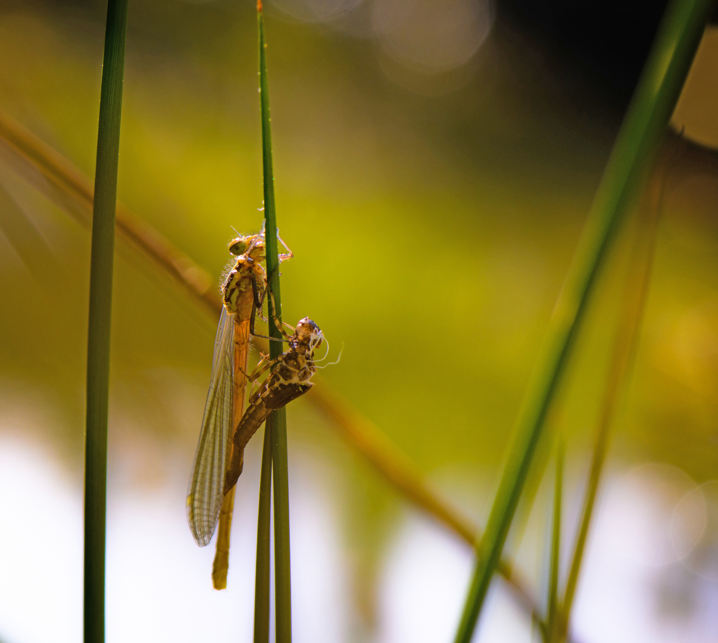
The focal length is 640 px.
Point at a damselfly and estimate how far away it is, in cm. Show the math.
Location: (227, 404)
Edges: (215, 587), (250, 234)
Apparent size = sqrt((250 - 215)^2 + (587 - 234)^2) = 355 px
Actual size ≈ 3.4 cm
Distance = focal length * actual size / apparent size = 640 * 3.4 / 355 = 6.1 cm
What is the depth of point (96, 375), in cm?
3.3
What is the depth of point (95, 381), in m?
0.033
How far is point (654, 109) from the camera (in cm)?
2.9
